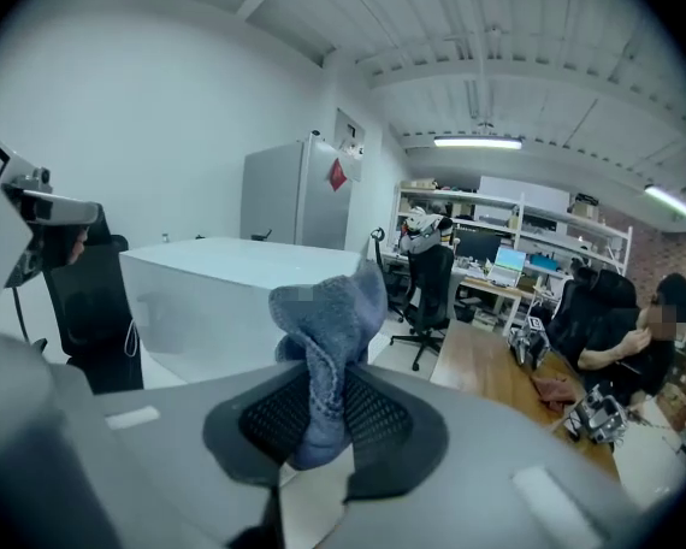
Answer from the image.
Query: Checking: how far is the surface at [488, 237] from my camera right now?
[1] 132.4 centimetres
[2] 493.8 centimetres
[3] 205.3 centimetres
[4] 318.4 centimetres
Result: 3
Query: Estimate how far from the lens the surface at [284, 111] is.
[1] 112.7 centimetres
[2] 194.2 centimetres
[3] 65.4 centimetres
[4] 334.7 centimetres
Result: 1
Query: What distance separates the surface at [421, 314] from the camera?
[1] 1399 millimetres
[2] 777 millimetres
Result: 1
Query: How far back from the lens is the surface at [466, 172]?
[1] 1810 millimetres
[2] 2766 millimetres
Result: 2
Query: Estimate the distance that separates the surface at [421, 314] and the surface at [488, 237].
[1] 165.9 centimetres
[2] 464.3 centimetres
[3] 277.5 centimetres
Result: 1
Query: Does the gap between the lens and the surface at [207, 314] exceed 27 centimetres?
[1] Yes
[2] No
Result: 2
